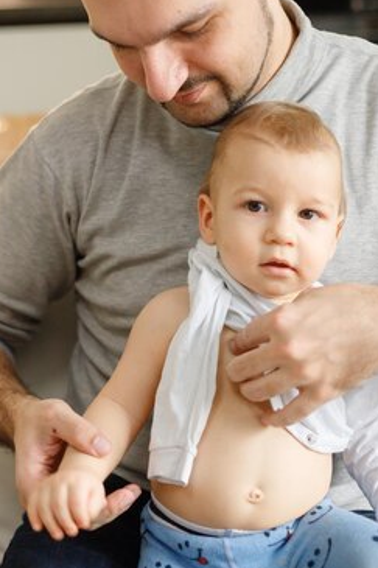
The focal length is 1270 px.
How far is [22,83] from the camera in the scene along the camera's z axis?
160 inches

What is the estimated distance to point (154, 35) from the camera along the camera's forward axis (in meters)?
1.44

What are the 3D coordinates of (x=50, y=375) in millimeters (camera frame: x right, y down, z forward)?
(-196, 130, 1810)

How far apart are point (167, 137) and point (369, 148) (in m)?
0.26

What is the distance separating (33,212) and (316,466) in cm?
51

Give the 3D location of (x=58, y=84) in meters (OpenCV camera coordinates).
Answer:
(-0.42, -0.64, 4.09)

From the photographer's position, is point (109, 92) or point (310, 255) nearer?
point (310, 255)

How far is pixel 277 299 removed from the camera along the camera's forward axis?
56.4 inches

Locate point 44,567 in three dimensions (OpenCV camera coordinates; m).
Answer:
(-0.17, 0.33, 1.48)

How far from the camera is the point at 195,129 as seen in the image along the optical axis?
1599 millimetres

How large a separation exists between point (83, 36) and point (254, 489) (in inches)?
112

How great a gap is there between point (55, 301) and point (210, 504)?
19.2 inches

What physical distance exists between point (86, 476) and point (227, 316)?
0.24m

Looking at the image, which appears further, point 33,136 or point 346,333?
point 33,136

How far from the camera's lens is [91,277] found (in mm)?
1678

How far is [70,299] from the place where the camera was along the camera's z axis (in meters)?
1.81

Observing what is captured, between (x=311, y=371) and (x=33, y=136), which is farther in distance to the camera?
(x=33, y=136)

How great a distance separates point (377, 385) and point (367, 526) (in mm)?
179

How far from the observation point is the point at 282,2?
1668 mm

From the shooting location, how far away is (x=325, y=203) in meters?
1.38

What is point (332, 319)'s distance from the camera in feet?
4.42
